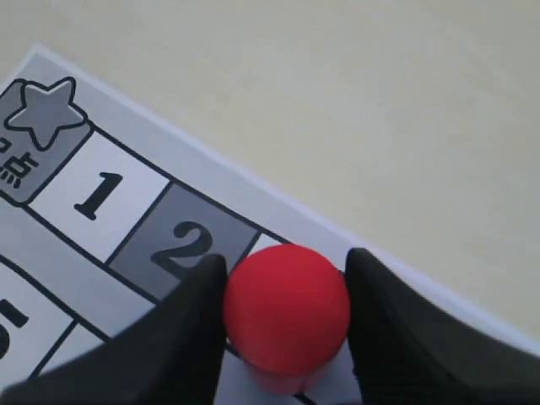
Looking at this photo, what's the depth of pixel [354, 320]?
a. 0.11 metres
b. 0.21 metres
a
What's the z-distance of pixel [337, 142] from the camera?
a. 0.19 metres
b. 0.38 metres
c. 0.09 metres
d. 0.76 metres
a
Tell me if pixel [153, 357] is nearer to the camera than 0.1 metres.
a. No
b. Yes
b
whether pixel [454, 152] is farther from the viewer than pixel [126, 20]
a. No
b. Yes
a
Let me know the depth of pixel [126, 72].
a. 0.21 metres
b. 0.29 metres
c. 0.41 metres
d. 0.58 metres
a
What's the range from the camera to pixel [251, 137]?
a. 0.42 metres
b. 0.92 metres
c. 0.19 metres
c
